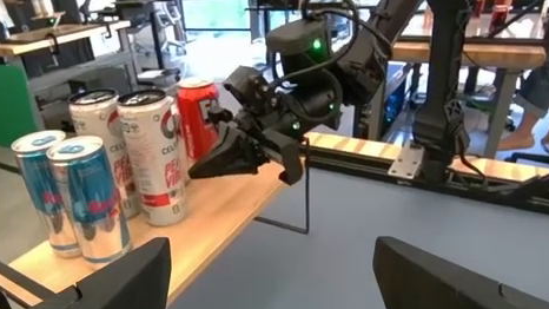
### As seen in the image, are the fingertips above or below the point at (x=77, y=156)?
In the image, the fingertips are below the point at (x=77, y=156).

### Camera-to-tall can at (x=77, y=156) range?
Roughly 334 mm.

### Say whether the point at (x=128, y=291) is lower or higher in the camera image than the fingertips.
The point at (x=128, y=291) is lower in the camera image.

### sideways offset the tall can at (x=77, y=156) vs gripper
For the tall can at (x=77, y=156): 151 mm to the left.

